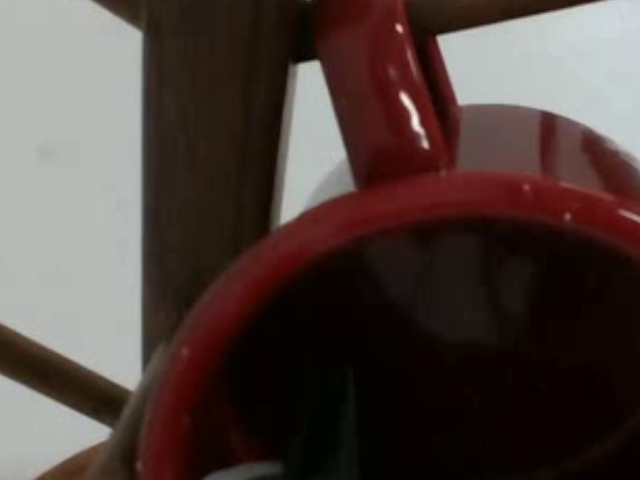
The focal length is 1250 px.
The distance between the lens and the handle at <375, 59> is 18 cm.
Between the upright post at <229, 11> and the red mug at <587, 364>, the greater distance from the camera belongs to the red mug.
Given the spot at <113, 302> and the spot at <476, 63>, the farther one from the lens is the spot at <476, 63>.
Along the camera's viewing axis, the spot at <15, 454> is 44 cm out.
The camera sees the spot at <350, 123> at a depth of 18 cm.
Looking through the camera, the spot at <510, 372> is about 25 cm away.
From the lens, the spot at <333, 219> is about 17 cm away.
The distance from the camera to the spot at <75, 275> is 48 cm.
